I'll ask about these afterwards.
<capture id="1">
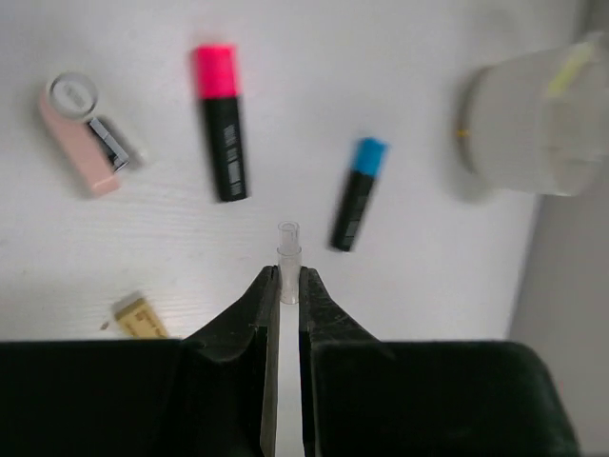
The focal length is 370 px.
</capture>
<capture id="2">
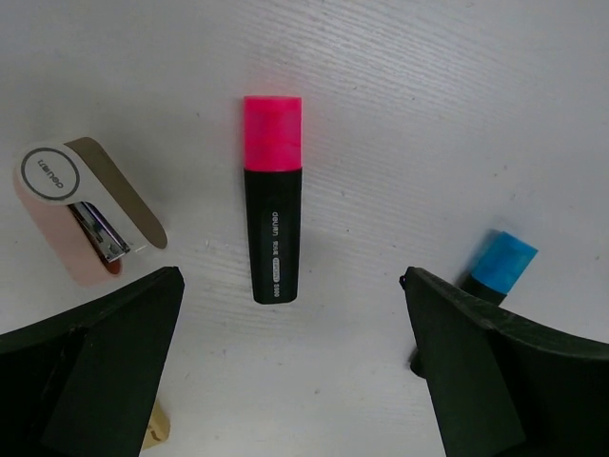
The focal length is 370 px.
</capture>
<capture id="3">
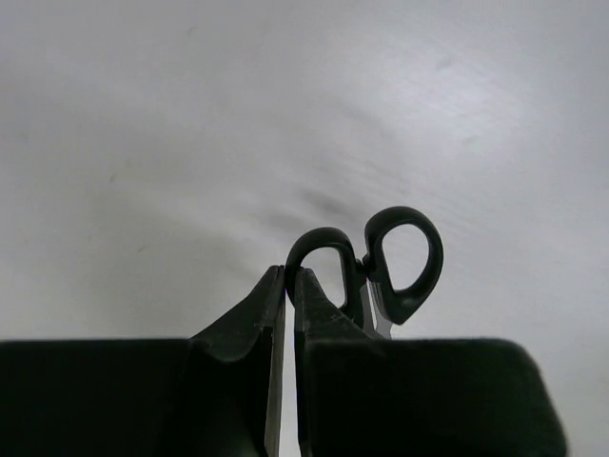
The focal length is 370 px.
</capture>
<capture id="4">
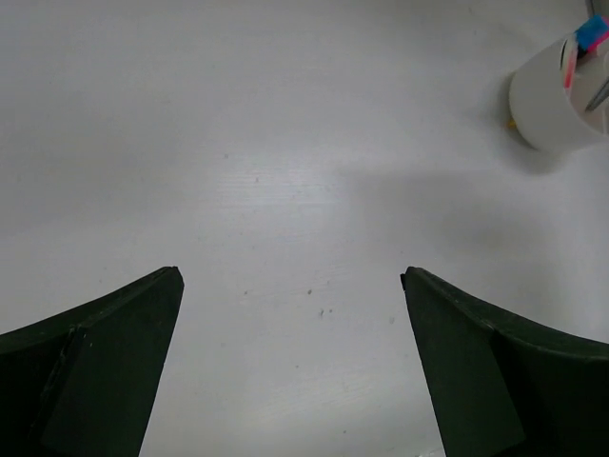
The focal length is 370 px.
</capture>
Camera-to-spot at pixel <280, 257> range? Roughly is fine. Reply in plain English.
The depth is 41 centimetres.

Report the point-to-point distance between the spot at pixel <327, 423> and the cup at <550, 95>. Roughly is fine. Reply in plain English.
Roughly 48 centimetres.

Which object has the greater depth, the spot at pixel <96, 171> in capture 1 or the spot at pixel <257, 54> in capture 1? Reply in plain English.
The spot at pixel <257, 54> in capture 1 is deeper.

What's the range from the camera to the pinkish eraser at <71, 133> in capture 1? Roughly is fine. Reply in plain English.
It's about 20 centimetres away.

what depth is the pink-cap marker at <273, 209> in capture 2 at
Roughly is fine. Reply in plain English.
18 centimetres or so.

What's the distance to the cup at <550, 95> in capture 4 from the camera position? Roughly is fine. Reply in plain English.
About 47 centimetres.

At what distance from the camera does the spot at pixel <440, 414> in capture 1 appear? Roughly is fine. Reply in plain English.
Roughly 3 centimetres.

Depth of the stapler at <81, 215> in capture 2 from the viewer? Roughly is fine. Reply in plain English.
I'd estimate 16 centimetres.

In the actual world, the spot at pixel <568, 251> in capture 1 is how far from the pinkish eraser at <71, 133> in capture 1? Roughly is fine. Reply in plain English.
Looks like 68 centimetres.

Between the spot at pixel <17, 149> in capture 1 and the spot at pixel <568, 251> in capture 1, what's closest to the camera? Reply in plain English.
The spot at pixel <17, 149> in capture 1, I think.

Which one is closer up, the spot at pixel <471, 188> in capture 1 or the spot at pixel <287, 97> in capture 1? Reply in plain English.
The spot at pixel <287, 97> in capture 1 is nearer.

